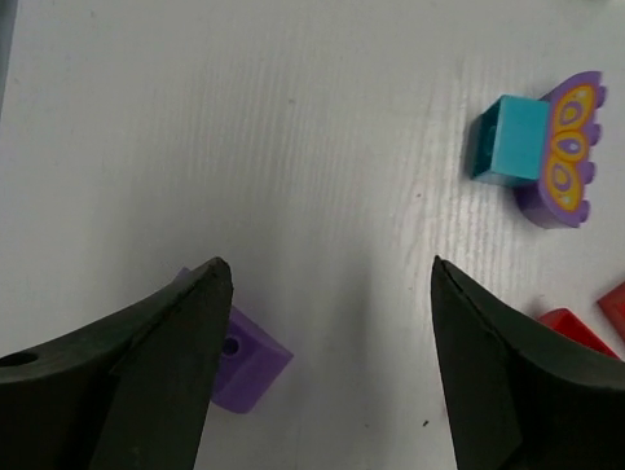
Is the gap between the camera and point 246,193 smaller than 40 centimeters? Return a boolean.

true

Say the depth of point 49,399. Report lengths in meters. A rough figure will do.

about 0.06 meters

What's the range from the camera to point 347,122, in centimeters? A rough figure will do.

about 23 centimeters

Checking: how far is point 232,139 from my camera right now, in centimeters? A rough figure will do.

about 23 centimeters

